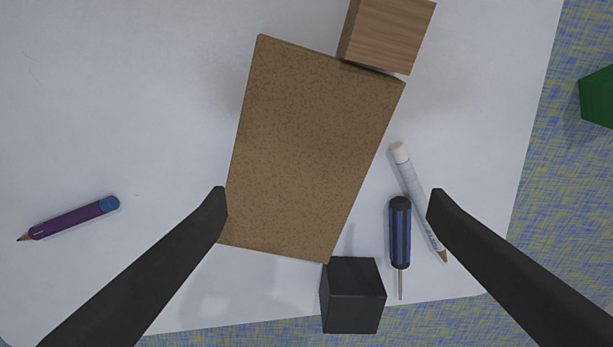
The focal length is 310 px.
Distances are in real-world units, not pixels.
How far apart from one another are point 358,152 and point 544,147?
15.9cm

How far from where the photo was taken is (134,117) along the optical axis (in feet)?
0.710

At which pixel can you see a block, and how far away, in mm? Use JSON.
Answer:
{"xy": [385, 32], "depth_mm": 169}

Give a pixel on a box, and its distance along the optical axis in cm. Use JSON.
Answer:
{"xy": [303, 149], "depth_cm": 20.8}

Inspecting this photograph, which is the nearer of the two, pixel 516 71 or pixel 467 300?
pixel 516 71

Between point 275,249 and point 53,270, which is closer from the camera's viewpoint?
point 275,249

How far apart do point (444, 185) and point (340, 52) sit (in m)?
0.144

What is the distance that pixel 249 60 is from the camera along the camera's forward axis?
0.203 m

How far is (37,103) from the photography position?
20.8cm

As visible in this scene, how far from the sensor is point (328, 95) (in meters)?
0.192

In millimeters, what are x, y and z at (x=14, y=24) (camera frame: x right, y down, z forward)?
(-179, -91, 187)

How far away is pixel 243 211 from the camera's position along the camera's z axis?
228 mm

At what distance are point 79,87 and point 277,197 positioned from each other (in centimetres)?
15.2

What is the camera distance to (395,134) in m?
0.233

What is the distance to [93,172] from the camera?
0.234 meters

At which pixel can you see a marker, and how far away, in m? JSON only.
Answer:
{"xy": [416, 193], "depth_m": 0.245}

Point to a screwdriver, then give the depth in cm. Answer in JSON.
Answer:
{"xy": [400, 235], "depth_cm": 25.5}

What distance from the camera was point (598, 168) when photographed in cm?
25.7

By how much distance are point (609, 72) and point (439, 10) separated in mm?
129

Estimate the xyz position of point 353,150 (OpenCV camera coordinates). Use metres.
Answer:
(0.032, -0.016, 0.210)

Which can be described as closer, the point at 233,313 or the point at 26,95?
the point at 26,95
